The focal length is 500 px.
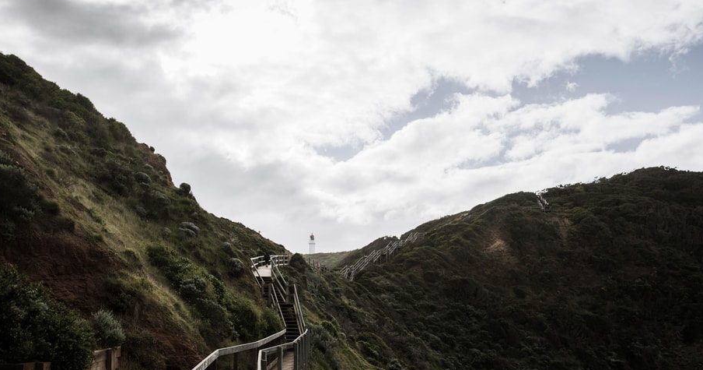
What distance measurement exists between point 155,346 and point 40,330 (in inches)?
166

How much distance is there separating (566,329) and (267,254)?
24295mm

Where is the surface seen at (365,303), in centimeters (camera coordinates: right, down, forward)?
(106, 915, 3845)

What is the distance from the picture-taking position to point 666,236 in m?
50.9

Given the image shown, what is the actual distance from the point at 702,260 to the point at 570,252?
11.1 meters

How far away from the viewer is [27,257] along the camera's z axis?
1162cm

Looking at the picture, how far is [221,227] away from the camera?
1423 inches

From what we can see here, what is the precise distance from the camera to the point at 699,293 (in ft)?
141

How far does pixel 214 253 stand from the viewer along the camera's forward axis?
77.8 feet

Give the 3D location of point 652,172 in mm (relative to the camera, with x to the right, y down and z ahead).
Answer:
(41101, -1660, 70757)

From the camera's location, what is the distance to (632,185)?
66.1m

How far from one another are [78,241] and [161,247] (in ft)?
19.6

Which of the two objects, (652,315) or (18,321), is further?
(652,315)

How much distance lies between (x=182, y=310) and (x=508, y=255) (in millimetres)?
40959

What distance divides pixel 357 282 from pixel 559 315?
16.9m

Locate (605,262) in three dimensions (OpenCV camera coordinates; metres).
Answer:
(23.54, 7.27, 47.57)

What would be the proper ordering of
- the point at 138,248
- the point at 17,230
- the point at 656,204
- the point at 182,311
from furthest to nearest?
the point at 656,204
the point at 138,248
the point at 182,311
the point at 17,230

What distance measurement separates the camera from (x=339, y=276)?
43902 millimetres

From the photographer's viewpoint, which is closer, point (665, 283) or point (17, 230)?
point (17, 230)

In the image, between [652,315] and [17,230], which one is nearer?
[17,230]

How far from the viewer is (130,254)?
16547 millimetres

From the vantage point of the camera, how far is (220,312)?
17.4 m

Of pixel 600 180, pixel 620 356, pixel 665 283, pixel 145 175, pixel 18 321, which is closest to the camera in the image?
pixel 18 321
